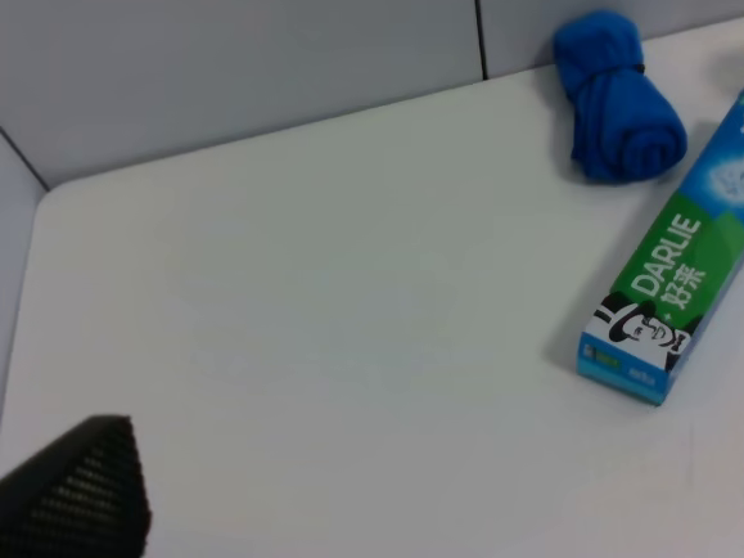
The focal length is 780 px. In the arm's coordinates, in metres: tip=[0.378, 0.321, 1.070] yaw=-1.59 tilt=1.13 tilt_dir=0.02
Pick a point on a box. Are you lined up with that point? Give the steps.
Box: at (695, 268)
Spot straight below the gripper: below the image
Gap right in the image ≈ 0.144 m
Gap up in the image ≈ 0.249 m
Image right, in the arm's axes = (cos(yaw), sin(yaw)) = (cos(-1.59), sin(-1.59)) = (-0.019, -1.000)
Image up, in the arm's axes = (-sin(yaw), cos(yaw)) = (1.000, -0.019)
Move = gap right × image right + gap up × image up = 0.144 × (-0.019, -1.000) + 0.249 × (1.000, -0.019) = (0.246, -0.149) m
Goal = tip + move = (0.378, 0.321) + (0.246, -0.149) = (0.624, 0.172) m
Distance to move = √(0.246² + (-0.149)²) = 0.288 m
Lined up (within 0.02 m)? 0.288 ≥ 0.02, so no
